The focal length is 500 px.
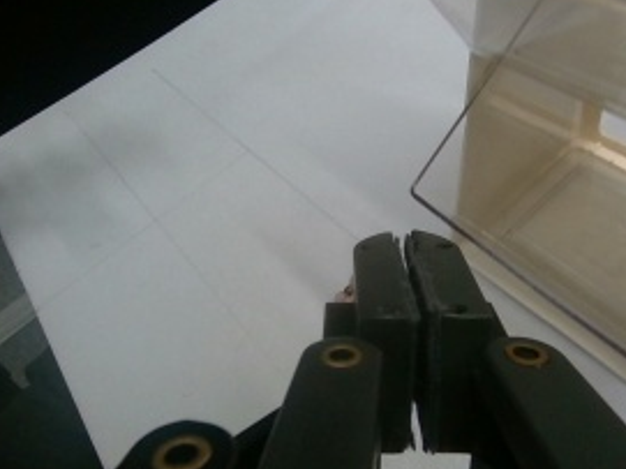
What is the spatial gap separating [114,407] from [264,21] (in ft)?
1.31

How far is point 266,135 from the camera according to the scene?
0.42 m

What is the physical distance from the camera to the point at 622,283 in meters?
0.26

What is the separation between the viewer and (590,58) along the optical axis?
7.18 inches

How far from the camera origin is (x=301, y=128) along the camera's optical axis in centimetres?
41.4

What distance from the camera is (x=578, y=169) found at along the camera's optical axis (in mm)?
304

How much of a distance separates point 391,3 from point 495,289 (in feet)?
1.08

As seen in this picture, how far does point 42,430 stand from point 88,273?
0.375 feet

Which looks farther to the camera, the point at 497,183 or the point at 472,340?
the point at 497,183

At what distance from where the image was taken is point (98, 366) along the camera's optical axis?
0.34 metres

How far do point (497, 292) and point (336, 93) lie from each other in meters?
0.23

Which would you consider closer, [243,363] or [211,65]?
[243,363]

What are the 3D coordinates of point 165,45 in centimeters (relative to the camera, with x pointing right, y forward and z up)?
(-15.8, 56.2, 20.4)

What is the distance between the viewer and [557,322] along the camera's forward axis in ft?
0.84

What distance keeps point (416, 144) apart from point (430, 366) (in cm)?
30.7

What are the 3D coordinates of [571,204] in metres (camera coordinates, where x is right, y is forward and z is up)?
(0.157, 0.292, 0.018)

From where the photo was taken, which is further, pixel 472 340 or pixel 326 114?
pixel 326 114

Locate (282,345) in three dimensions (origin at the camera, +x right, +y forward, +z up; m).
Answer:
(-0.017, 0.301, -0.066)

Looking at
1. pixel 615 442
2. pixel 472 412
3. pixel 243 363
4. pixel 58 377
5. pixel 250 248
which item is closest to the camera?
pixel 615 442

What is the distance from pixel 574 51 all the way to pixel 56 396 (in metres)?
0.41

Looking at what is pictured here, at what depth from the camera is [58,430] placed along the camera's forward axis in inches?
14.11

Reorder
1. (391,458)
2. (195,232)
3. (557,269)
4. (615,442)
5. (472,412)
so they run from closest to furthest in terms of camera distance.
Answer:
(615,442), (472,412), (391,458), (557,269), (195,232)

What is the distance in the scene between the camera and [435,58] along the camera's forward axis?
0.42 meters
